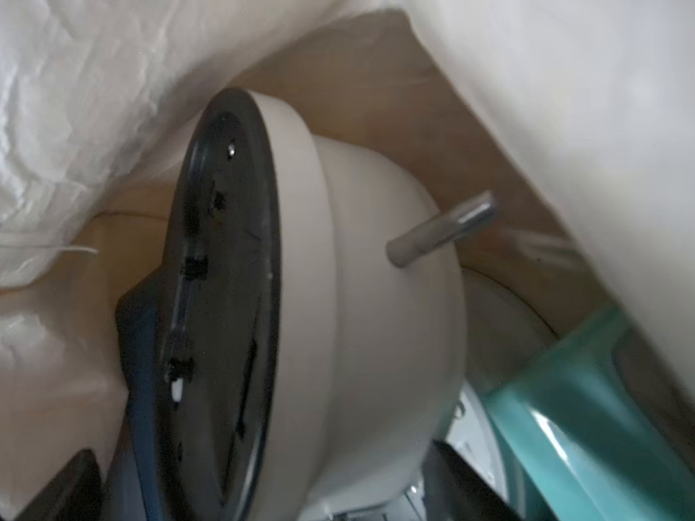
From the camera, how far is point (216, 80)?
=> about 9.5 cm
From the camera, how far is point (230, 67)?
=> about 9.3 cm
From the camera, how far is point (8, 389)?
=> about 14.0 cm
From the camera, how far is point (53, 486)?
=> about 7.5 cm
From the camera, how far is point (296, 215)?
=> about 8.4 cm
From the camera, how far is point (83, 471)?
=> about 8.3 cm
